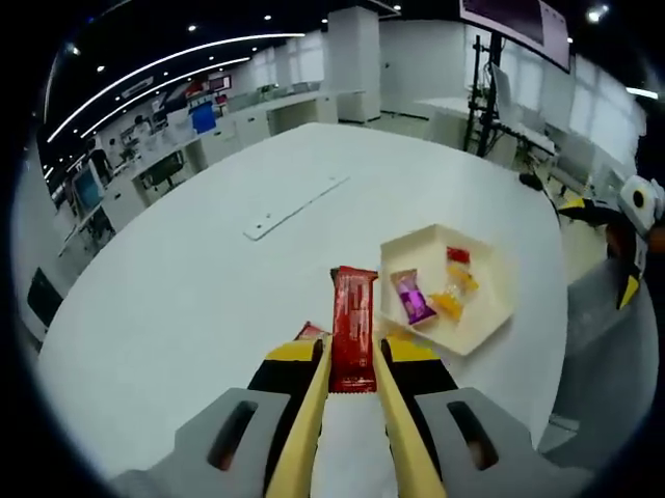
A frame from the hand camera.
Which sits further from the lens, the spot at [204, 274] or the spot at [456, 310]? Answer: the spot at [204, 274]
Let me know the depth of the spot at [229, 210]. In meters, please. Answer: 0.49 m
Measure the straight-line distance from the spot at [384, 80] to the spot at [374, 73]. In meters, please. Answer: 0.53 m
